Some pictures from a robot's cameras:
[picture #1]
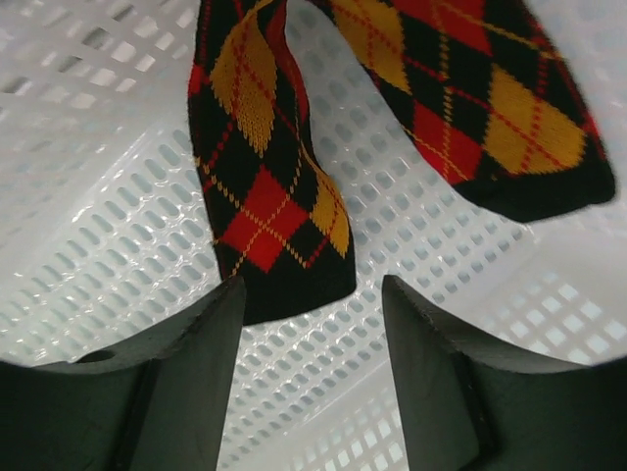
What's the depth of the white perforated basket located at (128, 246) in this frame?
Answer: 0.185 m
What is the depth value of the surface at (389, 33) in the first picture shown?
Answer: 0.155 m
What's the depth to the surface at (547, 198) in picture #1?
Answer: 0.157 m
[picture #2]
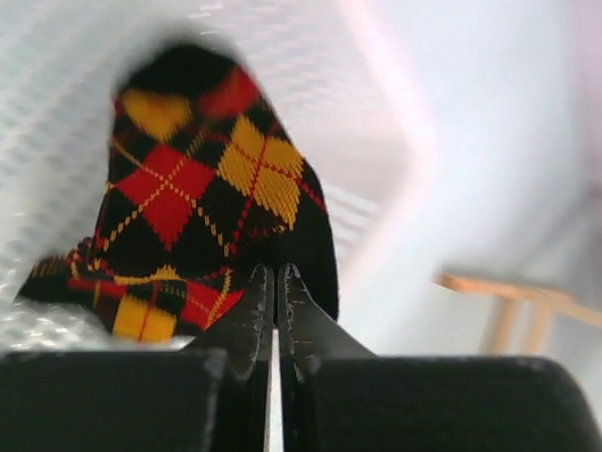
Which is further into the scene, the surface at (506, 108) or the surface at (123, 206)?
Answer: the surface at (506, 108)
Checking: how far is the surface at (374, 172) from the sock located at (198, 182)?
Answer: 0.123 m
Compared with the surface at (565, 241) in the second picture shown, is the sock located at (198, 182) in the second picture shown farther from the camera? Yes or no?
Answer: no
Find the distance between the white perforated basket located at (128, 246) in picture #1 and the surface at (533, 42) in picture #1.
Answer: 0.187 m
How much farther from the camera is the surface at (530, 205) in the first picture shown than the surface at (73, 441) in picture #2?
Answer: 0.132 m
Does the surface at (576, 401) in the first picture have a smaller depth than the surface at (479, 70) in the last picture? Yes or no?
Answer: yes
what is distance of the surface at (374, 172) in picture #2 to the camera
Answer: 0.256 m
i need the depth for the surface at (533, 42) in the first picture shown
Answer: 0.128 m
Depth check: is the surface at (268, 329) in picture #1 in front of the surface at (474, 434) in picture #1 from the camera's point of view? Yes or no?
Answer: no
